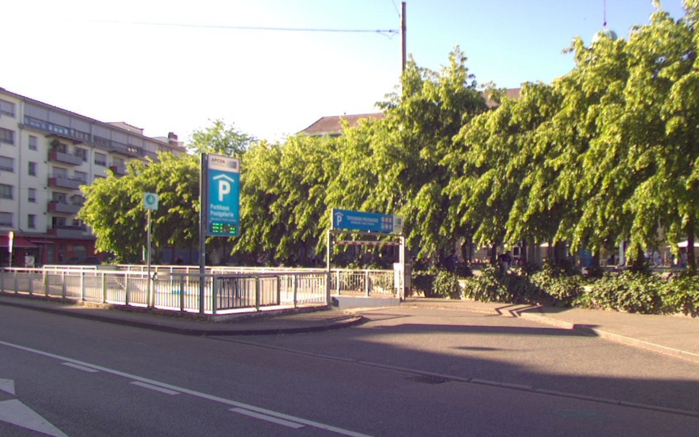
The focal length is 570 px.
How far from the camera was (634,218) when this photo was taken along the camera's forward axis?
47.0 feet

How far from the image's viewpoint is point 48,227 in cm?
6449

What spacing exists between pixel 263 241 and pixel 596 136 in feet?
61.0

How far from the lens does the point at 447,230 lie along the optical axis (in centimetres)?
1884

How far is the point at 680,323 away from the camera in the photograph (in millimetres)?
12227

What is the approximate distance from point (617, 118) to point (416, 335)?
6.86 meters

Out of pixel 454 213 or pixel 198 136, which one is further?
pixel 198 136

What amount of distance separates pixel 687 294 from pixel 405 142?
10.4 meters

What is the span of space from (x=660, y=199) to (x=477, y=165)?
19.4 feet

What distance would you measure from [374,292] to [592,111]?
1232 cm

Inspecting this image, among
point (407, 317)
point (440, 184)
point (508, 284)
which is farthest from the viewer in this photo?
point (440, 184)

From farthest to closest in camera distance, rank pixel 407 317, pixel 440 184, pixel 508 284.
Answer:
pixel 440 184
pixel 508 284
pixel 407 317

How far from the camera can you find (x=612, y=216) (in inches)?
571

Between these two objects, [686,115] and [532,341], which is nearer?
[532,341]

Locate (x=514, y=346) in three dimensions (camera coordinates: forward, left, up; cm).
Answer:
(1021, -297, -224)

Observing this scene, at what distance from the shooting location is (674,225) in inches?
534

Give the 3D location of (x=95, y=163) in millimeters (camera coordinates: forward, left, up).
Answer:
(72527, 32101, 6715)

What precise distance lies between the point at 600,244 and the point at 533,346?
19.4 ft

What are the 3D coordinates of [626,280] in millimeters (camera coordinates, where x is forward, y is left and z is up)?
(14778, -7191, -1574)

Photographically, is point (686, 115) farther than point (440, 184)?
No

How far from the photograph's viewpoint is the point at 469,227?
1921 centimetres

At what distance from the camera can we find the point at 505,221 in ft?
57.0

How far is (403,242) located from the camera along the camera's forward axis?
69.4 ft
